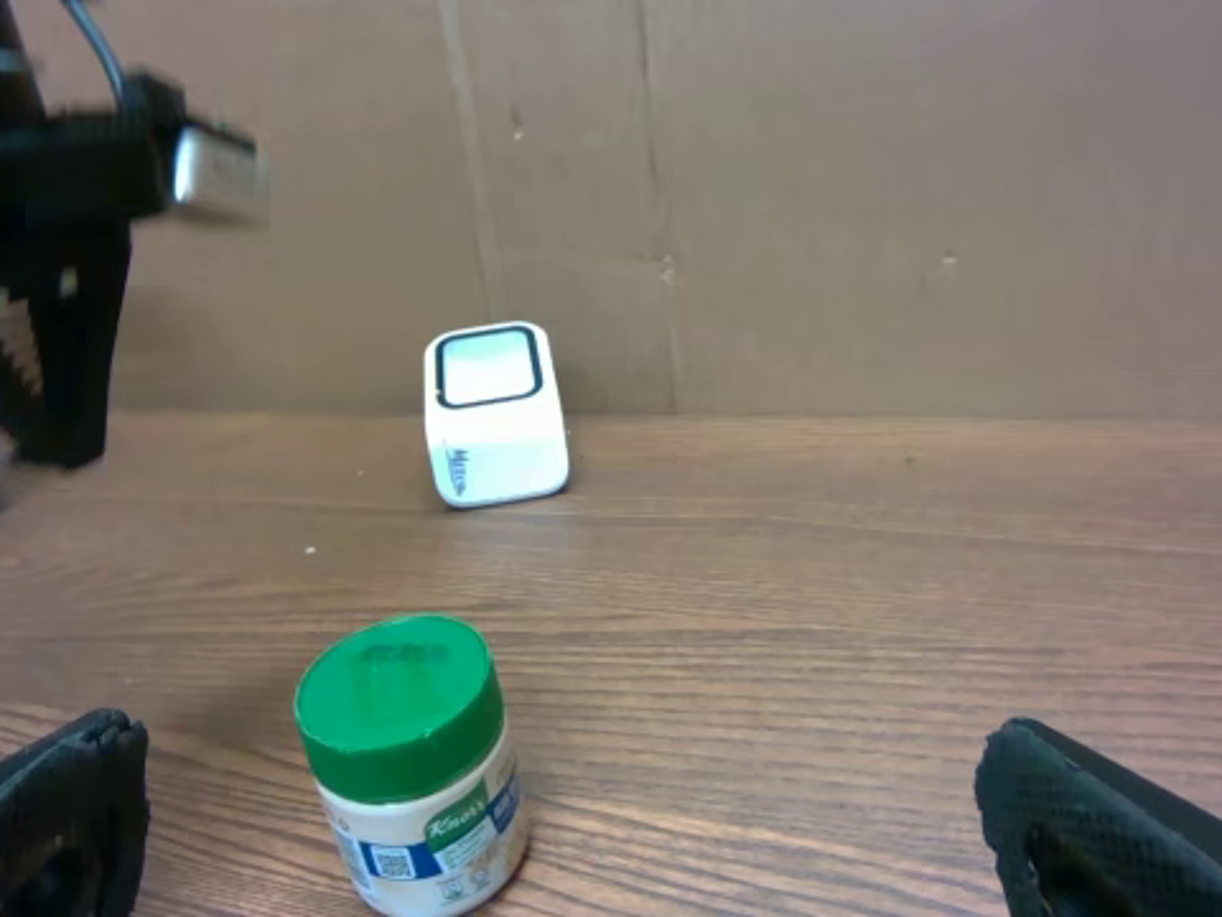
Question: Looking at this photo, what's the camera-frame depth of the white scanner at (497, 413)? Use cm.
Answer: 53.9 cm

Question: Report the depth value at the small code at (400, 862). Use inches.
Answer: 10.1 in

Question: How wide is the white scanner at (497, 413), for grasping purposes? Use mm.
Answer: 90 mm

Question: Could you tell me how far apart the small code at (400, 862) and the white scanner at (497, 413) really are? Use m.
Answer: 0.322 m

